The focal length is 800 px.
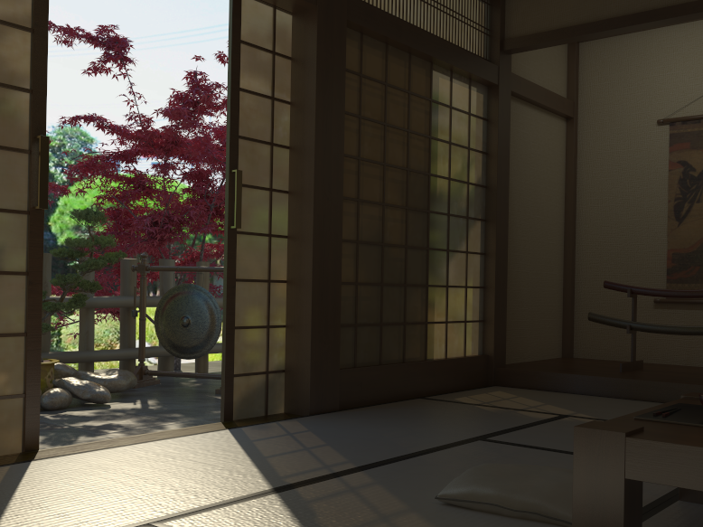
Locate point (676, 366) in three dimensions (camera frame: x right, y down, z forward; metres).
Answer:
(2.57, 0.82, 6.36)

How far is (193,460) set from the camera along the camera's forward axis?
3105 mm

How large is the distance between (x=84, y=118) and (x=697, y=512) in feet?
22.5

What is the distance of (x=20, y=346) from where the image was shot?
10.6ft

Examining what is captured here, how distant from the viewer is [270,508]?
2450 millimetres

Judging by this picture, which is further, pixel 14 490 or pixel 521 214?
pixel 521 214

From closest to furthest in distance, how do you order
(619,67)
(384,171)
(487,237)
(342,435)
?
(342,435)
(384,171)
(487,237)
(619,67)

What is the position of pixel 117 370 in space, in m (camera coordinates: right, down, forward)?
(-1.69, 0.77, 5.75)

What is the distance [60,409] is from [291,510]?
3.06 metres

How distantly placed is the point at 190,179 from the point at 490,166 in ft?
12.7

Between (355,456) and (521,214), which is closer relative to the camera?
(355,456)

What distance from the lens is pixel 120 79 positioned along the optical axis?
10.4 metres

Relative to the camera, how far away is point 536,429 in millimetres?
4006

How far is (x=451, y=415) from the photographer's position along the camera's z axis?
4.41m

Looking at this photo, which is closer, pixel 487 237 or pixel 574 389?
pixel 574 389

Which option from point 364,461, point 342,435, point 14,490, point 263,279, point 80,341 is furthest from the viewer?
point 80,341

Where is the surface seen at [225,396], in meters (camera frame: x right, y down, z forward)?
(-0.65, 0.69, 4.10)

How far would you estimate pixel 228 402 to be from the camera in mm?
4116

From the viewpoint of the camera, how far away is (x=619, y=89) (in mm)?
6890

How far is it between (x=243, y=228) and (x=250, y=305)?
0.41m

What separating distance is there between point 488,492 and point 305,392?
198 cm

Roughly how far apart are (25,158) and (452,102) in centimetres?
321

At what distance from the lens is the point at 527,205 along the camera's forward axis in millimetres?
6511
